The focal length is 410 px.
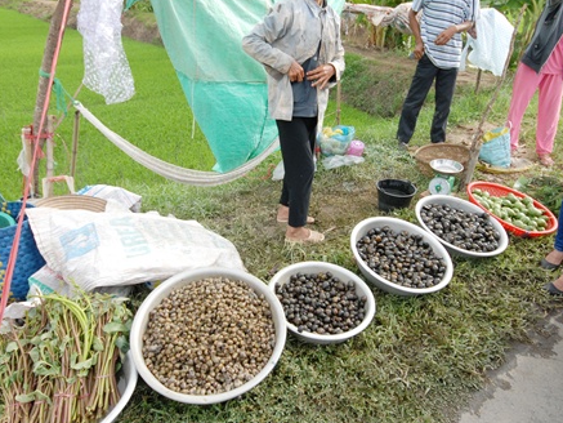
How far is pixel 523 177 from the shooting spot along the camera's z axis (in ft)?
13.2

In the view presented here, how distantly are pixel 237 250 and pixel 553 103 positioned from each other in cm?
358

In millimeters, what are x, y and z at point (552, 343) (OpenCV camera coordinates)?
(1567, 758, 2454)

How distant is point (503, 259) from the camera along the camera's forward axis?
296cm

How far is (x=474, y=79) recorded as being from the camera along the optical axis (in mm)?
7537

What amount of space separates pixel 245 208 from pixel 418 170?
1.82 meters

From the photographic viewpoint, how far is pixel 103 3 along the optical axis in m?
2.38

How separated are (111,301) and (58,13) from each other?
156cm

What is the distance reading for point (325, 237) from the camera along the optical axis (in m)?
3.21

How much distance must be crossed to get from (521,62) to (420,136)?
1.32 metres

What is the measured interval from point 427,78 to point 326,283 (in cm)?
270

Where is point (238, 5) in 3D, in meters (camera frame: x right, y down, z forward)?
(-0.34, -1.63, 3.20)

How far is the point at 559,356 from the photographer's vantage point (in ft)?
7.80

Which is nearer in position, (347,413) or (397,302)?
(347,413)

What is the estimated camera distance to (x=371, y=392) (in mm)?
2069

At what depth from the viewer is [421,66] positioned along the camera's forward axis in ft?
13.6

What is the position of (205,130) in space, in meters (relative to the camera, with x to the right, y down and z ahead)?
(-0.63, -0.67, 3.41)

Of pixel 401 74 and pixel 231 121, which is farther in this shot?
pixel 401 74

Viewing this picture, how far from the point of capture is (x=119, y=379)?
2040 mm

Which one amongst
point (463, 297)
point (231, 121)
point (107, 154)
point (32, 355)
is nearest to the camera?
point (32, 355)

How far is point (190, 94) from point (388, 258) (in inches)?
76.7

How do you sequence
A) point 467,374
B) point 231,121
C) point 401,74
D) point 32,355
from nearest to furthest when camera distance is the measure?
point 32,355, point 467,374, point 231,121, point 401,74

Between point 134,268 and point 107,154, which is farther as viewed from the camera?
point 107,154
